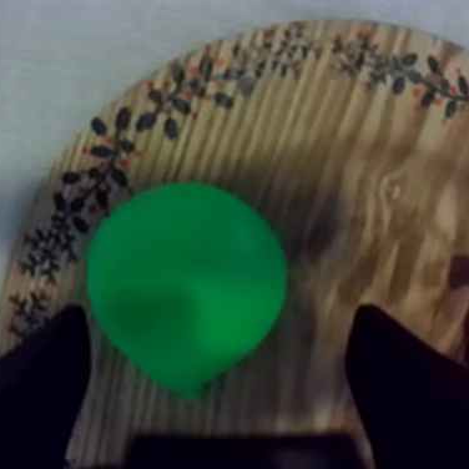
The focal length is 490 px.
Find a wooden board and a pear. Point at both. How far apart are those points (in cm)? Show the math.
Wooden board: pixel (392, 162), depth ≈ 20.2 cm
Pear: pixel (185, 281), depth ≈ 15.0 cm
Gap in the image plane ≈ 10.0 cm
Depth gap = 20.2 - 15.0 = 5.2 cm
Straight-line distance = √(gap in the image plane² + depth gap²) = √(10.0² + 5.2²) = 11.3 cm
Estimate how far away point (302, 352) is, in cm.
21.4
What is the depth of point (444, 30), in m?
0.20
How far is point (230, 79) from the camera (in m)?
0.20
